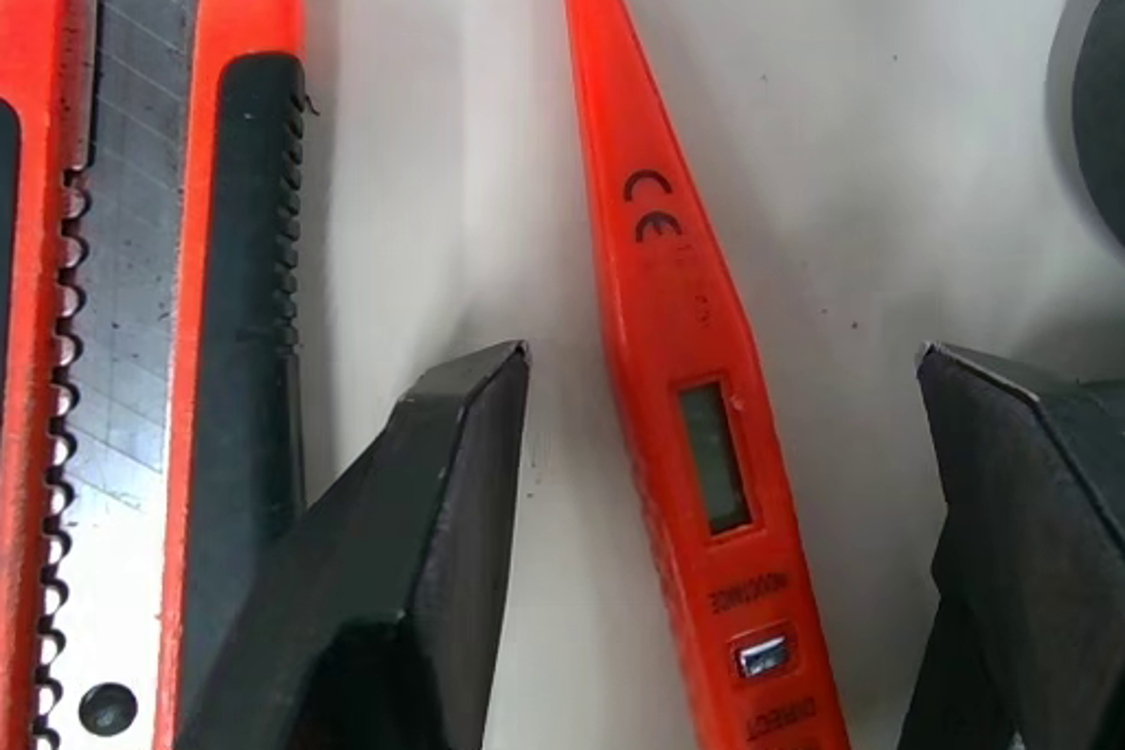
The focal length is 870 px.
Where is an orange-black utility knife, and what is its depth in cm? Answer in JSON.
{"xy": [86, 349], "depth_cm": 8.7}
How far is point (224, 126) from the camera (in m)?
0.089
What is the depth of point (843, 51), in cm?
11.2
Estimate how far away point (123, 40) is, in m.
0.089
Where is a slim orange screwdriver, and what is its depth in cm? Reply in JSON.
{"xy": [691, 393], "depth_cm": 9.8}
